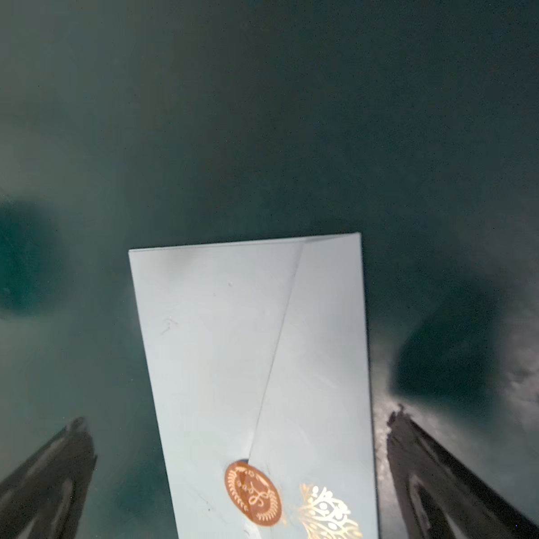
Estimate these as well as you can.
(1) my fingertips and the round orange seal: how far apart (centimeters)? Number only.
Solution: 6.9
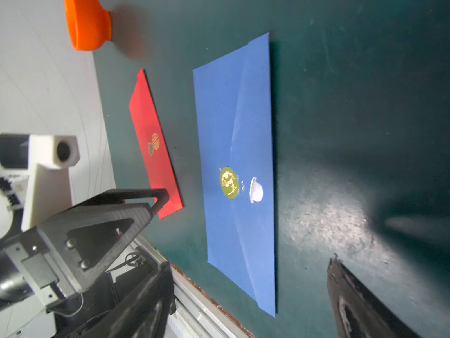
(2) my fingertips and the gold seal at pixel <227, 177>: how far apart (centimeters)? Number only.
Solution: 10.9
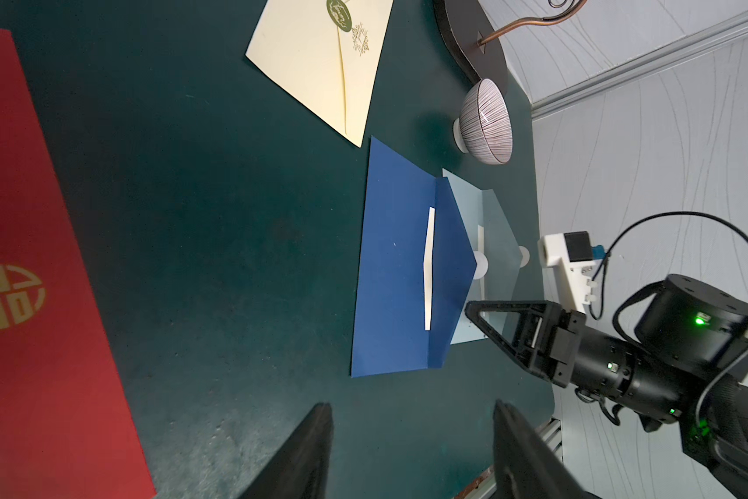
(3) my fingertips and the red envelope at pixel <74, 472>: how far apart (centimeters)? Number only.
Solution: 16.8
